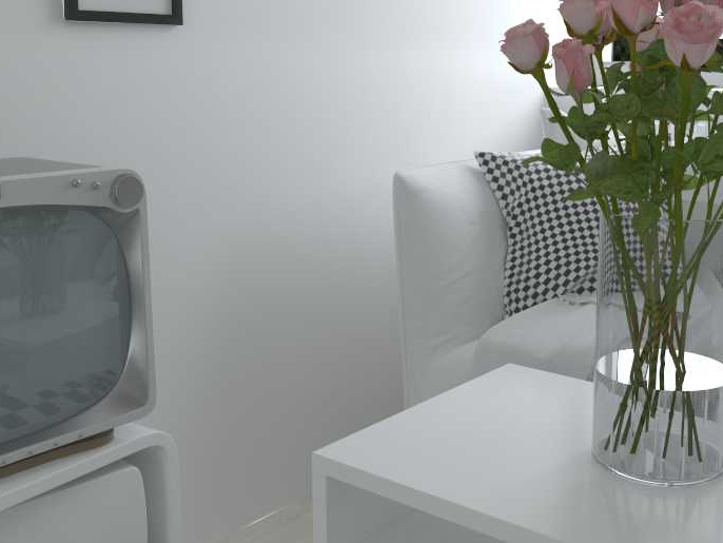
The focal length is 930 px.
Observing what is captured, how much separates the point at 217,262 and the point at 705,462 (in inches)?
44.0

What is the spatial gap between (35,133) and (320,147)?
68 cm

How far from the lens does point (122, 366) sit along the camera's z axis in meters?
1.32

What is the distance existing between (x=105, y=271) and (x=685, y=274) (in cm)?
75

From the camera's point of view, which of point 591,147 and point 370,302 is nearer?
point 591,147

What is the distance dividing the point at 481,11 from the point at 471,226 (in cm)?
75

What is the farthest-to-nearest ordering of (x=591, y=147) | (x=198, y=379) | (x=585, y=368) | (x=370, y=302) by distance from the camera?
(x=370, y=302) > (x=198, y=379) > (x=585, y=368) > (x=591, y=147)

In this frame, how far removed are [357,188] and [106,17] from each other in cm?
75

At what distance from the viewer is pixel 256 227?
197 centimetres

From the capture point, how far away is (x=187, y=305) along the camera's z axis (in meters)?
1.86

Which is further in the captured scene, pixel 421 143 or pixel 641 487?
pixel 421 143

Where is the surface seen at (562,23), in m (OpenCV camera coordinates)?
(0.61, -0.75, 2.78)

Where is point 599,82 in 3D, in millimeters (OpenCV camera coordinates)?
(745, -591, 2867)

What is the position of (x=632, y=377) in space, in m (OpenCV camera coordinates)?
(0.31, 0.12, 1.04)

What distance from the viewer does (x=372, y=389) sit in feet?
7.66

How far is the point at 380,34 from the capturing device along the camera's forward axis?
85.6 inches

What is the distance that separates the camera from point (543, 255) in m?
2.02

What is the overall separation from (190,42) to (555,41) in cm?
137

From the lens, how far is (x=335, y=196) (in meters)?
2.14

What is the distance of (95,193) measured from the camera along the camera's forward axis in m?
1.22

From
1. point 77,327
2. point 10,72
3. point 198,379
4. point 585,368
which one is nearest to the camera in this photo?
point 77,327

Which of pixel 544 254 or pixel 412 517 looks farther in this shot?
pixel 544 254

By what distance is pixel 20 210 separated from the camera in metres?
1.18
